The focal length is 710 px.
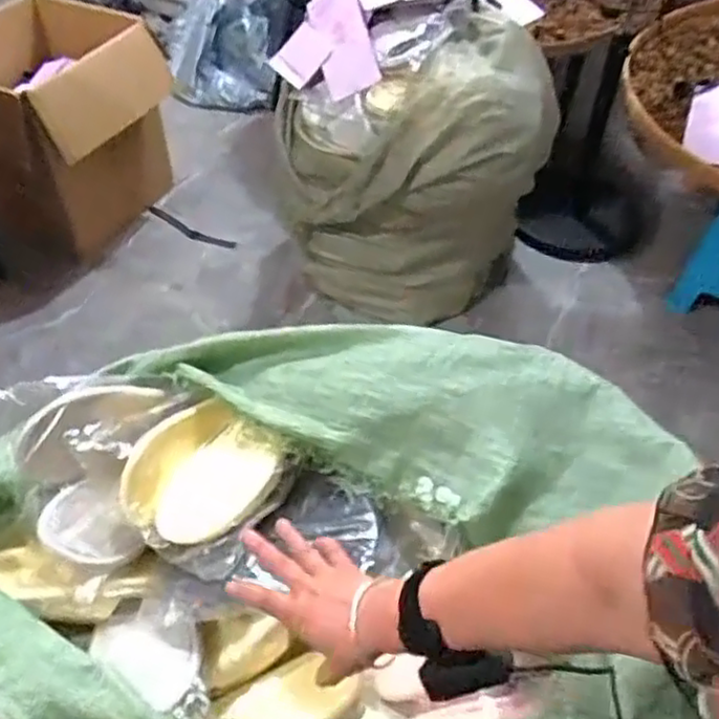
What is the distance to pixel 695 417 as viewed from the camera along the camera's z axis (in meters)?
1.66

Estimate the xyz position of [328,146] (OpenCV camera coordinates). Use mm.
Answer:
(-67, -458, 1486)

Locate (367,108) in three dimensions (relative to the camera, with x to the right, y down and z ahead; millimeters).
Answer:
(16, -538, 1481)

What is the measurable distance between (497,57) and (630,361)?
80.3 cm

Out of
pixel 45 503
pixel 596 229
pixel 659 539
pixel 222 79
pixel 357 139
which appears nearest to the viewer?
pixel 659 539

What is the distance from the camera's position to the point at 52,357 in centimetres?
188.5

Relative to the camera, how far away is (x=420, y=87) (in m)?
1.42

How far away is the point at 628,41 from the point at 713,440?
3.467 feet

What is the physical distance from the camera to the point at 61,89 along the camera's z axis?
165.0 centimetres

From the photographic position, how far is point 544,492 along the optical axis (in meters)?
0.86

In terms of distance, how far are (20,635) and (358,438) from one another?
411 millimetres

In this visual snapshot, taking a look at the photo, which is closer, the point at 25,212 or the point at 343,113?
the point at 343,113

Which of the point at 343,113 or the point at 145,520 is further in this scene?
the point at 343,113

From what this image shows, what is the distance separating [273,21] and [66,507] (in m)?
2.15

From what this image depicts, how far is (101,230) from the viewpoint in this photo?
2005mm

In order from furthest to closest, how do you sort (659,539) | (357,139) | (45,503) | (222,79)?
(222,79)
(357,139)
(45,503)
(659,539)

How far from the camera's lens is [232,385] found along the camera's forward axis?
929 mm

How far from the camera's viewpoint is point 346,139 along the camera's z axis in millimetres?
1483

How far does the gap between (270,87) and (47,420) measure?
2000 mm

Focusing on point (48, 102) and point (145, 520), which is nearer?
point (145, 520)

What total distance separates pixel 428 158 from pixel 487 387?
2.272 feet

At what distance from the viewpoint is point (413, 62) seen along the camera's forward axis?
56.56 inches

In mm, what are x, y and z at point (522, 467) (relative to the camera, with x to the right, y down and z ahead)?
(190, 126, 837)
